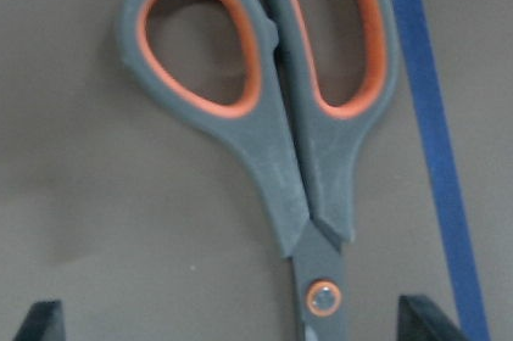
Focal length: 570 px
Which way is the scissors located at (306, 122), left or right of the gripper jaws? Right
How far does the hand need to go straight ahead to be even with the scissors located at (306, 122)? 0.5 centimetres
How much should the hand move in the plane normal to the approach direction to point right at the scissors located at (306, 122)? Right: 2.2 centimetres and up: 5.4 centimetres
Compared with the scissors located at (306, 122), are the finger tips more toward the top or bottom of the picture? Bottom
